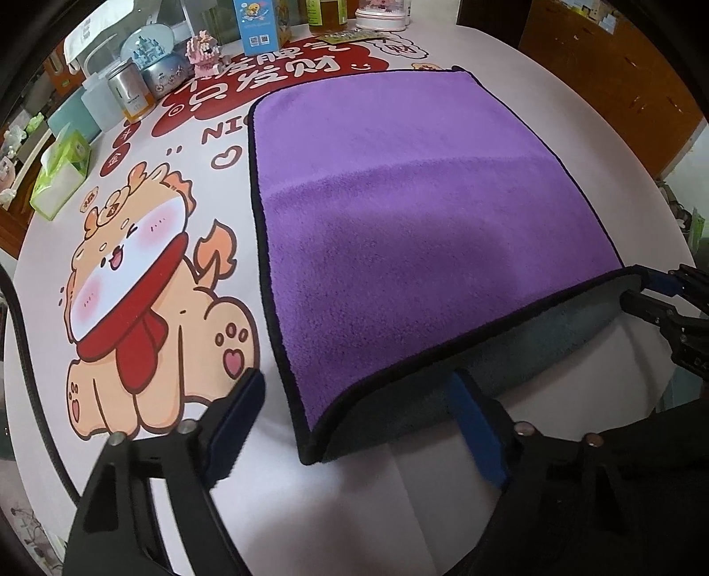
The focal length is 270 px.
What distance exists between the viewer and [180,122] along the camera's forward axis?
23.0 cm

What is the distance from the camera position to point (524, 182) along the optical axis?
0.588ft

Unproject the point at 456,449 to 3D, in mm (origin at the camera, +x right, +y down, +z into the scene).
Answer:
(56, 80, 123)

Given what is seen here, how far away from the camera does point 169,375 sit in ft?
0.450

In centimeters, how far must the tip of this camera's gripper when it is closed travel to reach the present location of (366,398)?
2.3

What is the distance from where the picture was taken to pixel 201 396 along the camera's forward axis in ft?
0.437

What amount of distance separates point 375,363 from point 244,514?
11.8 centimetres

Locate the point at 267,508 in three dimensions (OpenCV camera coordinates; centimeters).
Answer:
(-4.7, 11.5, 11.2)

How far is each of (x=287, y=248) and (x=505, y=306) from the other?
0.441 feet

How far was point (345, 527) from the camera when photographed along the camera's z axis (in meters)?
0.109

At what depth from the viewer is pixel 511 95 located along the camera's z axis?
9.66 inches

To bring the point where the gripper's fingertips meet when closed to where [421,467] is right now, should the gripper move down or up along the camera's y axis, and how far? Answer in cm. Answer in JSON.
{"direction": "down", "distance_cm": 5.3}

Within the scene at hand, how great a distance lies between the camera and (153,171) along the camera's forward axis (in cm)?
20.0

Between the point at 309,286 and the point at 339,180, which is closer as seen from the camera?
the point at 309,286

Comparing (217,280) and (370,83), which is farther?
(370,83)

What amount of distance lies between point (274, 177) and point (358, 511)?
219 mm

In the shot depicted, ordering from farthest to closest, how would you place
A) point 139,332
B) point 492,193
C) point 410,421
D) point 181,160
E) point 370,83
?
point 370,83 > point 181,160 > point 492,193 > point 139,332 > point 410,421

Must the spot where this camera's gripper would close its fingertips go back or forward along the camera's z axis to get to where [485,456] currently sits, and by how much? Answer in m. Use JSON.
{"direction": "back", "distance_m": 0.060}

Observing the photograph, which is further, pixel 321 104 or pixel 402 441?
pixel 321 104

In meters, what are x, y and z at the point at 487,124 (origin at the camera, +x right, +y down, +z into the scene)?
(0.135, -0.176, 0.207)

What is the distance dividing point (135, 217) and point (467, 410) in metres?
0.282

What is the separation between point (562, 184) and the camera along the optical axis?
18.3 centimetres

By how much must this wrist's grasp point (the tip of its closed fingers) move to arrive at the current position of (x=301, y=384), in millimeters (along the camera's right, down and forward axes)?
(-25, 8, 1)

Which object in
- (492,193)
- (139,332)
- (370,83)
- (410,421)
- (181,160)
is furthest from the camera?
(370,83)

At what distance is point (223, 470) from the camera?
0.068m

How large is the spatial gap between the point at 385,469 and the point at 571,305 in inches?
5.63

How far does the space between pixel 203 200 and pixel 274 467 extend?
19.2cm
